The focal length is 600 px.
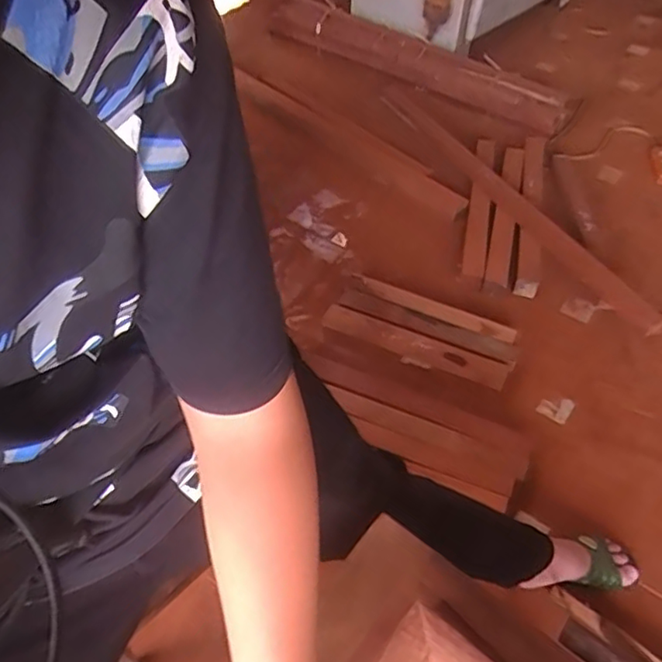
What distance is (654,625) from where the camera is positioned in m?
1.029

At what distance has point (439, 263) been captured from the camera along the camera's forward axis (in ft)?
5.296

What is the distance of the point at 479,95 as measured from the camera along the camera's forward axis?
2168 millimetres

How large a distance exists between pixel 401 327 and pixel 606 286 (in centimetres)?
50.7

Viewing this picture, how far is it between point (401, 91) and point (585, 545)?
160.8cm

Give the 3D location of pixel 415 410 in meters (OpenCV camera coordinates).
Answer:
(0.176, 0.165, 1.242)

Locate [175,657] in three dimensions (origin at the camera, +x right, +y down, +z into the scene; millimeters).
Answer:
(-248, 521, 954)

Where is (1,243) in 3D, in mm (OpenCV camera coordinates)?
(-130, -35, 235)

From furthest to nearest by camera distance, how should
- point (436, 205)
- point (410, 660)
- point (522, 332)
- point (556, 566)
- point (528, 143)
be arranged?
1. point (528, 143)
2. point (436, 205)
3. point (522, 332)
4. point (556, 566)
5. point (410, 660)

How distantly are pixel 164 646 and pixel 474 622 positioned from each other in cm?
58.5

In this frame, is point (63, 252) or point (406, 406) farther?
point (406, 406)

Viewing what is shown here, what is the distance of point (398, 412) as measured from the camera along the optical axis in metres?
1.242

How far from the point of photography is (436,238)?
1.648 m

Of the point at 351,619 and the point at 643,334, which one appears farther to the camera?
the point at 643,334

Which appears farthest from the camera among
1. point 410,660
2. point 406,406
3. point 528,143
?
point 528,143

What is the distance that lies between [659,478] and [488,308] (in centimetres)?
54.4

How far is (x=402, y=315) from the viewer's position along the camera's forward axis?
142.3 centimetres

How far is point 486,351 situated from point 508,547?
1.853 feet

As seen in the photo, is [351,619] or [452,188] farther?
[452,188]

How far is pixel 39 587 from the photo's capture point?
1.330 ft

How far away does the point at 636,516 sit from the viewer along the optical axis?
1170 millimetres

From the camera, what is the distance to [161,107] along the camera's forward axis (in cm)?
23.5

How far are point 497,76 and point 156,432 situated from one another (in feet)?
6.749
